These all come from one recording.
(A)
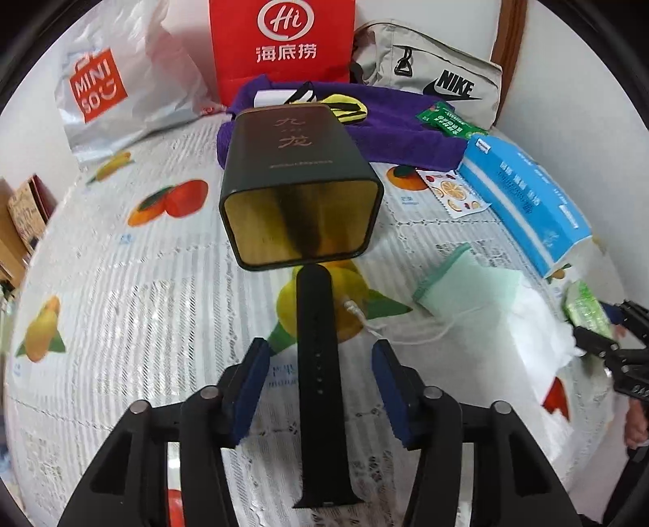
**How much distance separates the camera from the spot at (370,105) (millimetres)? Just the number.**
324

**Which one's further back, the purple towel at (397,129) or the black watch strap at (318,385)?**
purple towel

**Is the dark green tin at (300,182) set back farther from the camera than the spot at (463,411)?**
yes

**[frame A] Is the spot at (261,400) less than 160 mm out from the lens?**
yes

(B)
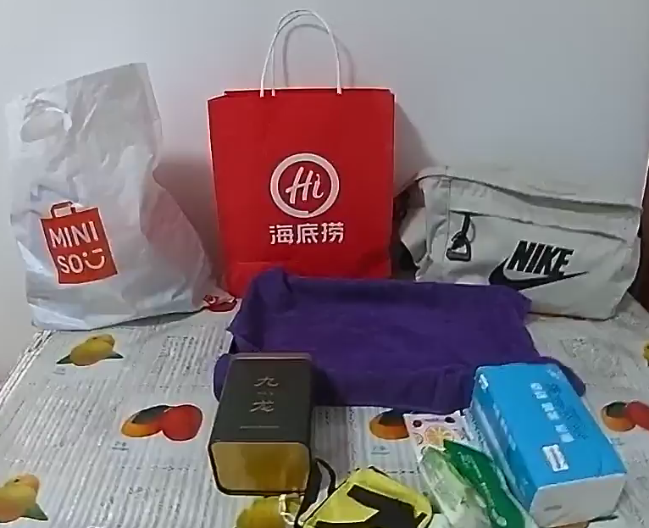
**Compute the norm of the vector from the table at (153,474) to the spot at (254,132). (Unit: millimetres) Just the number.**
413

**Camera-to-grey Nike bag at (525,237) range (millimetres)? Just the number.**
657

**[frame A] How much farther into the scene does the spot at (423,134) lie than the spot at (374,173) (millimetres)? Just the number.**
91

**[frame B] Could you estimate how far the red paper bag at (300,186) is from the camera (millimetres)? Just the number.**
660

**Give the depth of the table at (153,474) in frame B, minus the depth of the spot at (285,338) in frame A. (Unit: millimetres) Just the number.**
288

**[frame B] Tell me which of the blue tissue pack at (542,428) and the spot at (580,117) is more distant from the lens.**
spot at (580,117)

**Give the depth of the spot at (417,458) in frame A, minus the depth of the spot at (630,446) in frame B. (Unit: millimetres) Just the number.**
-339

